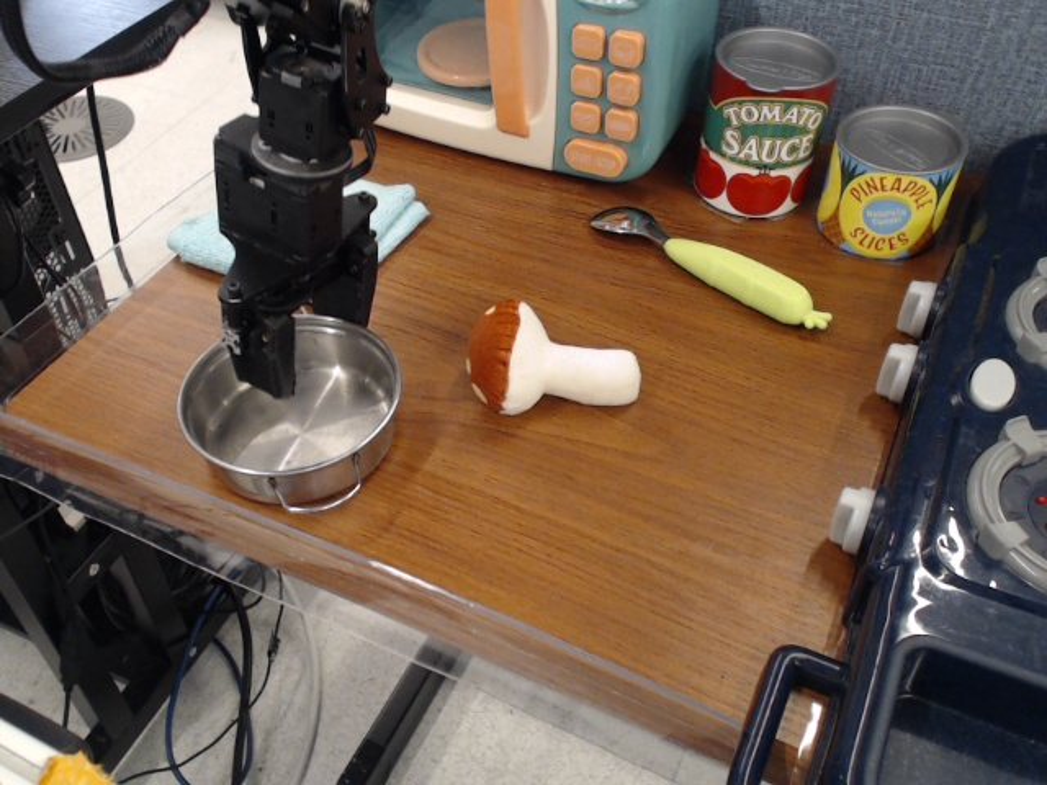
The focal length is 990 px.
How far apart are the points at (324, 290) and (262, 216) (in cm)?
7.3
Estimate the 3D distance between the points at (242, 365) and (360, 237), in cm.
8.0
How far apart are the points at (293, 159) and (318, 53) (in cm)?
4.2
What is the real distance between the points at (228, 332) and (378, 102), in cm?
11.2
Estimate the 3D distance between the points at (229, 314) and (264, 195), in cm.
5.1
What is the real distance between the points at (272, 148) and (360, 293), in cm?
9.6
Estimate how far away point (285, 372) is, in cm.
43.4
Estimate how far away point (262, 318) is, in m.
0.409
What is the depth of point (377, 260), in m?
0.469
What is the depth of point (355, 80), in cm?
37.3
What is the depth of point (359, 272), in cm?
46.4
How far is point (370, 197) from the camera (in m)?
0.463
